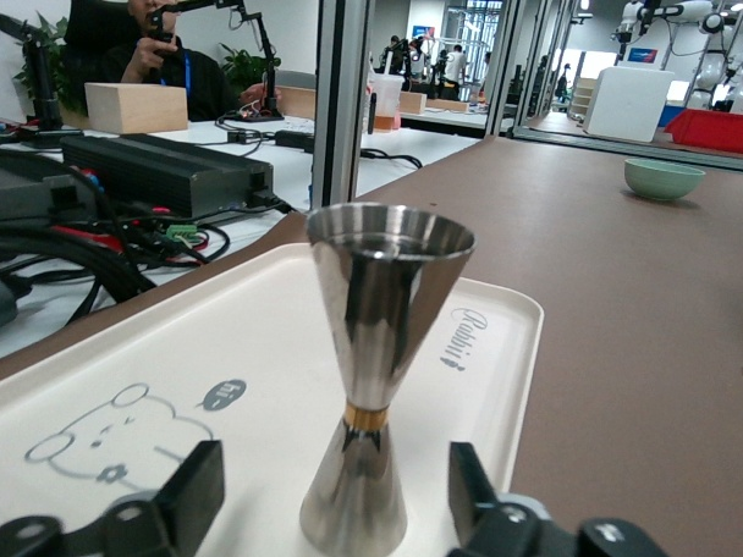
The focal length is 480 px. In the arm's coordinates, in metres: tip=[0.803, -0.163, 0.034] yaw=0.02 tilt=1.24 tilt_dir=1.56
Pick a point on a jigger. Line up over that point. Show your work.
Jigger: at (380, 368)
Spot straight below the gripper: (335, 477)
Gap right in the image ≈ 0.011 m
Gap up in the image ≈ -0.010 m (measured parallel to the ground, though from here the point appears above the landing spot)
Image right, in the arm's axes = (cos(yaw), sin(yaw)) = (cos(0.02), sin(0.02)) = (1.000, 0.020)
Image up, in the arm's axes = (-sin(yaw), cos(yaw)) = (-0.020, 1.000)
Move = gap right × image right + gap up × image up = 0.011 × (1.000, 0.020) + (-0.010) × (-0.020, 1.000) = (0.011, -0.010) m
Goal = tip + move = (0.803, -0.163) + (0.011, -0.010) = (0.814, -0.173) m
Length of the move = √(0.011² + (-0.010)²) = 0.015 m
Lined up before moving (within 0.02 m)? 0.015 < 0.02, so yes
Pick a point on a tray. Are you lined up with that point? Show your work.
Tray: at (484, 329)
Spot straight below the gripper: (335, 477)
Gap right in the image ≈ 0.095 m
Gap up in the image ≈ 0.169 m
Image right, in the arm's axes = (cos(yaw), sin(yaw)) = (cos(0.02), sin(0.02)) = (1.000, 0.020)
Image up, in the arm's axes = (-sin(yaw), cos(yaw)) = (-0.020, 1.000)
Move = gap right × image right + gap up × image up = 0.095 × (1.000, 0.020) + 0.169 × (-0.020, 1.000) = (0.092, 0.171) m
Goal = tip + move = (0.803, -0.163) + (0.092, 0.171) = (0.895, 0.008) m
Length of the move = √(0.092² + 0.171²) = 0.194 m
Lined up (within 0.02 m)? 0.194 ≥ 0.02, so no
